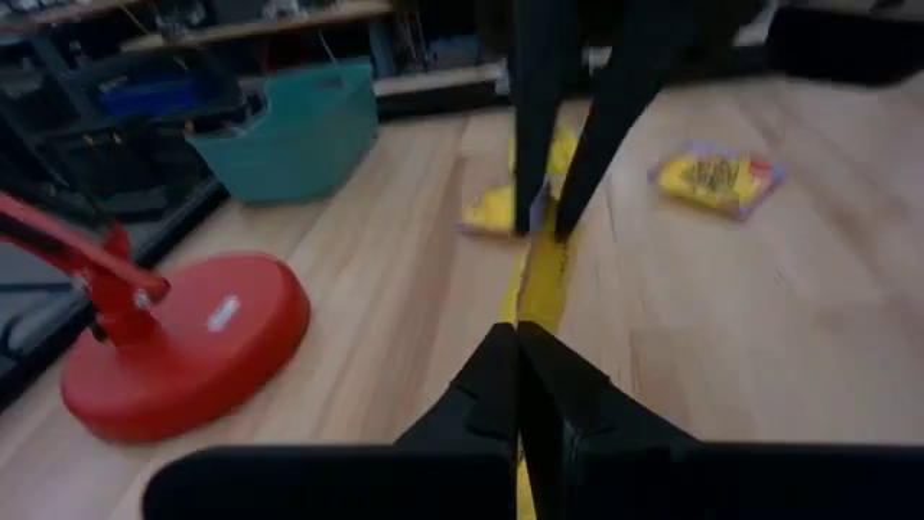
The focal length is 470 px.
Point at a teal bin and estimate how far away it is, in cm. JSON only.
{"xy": [286, 158], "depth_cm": 42.7}
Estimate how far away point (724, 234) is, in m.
0.31
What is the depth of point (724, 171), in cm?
35.0
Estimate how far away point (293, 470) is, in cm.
3.5
